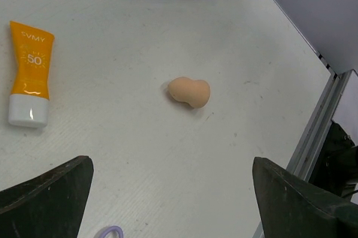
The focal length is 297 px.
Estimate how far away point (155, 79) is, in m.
0.397
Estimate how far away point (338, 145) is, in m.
0.561
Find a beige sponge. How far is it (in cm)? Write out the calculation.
Pixel: (189, 91)
Endpoints: (167, 89), (209, 95)
Apparent size = sqrt((209 - 167)^2 + (95 - 89)^2) = 42 px
True size ≈ 5.7 cm
Depth = focal length * true size / apparent size = 297 * 5.7 / 42 = 40.3 cm
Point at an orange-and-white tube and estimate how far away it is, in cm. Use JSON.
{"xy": [30, 74], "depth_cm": 29.1}
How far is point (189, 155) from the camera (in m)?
0.390
